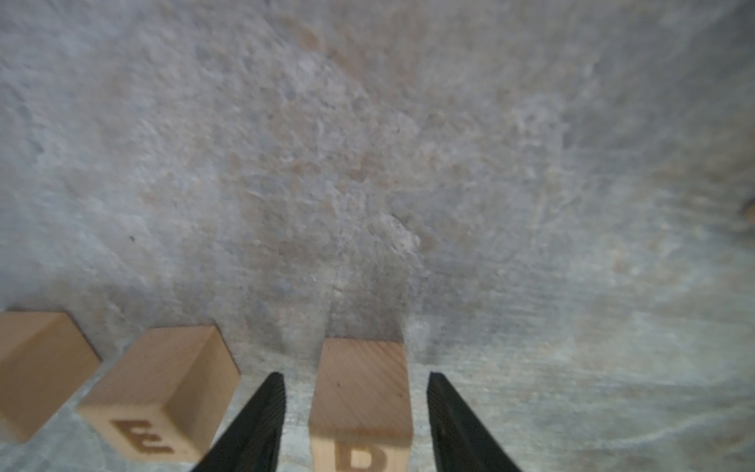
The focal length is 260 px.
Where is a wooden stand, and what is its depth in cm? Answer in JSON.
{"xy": [360, 417], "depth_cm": 7.6}
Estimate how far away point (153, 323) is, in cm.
10.2
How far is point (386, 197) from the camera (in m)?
0.07
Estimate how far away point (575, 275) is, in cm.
8.0
